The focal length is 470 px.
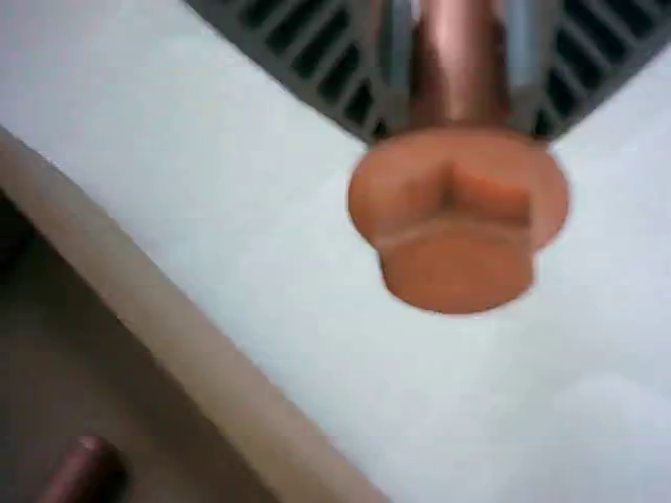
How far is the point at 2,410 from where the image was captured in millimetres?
187

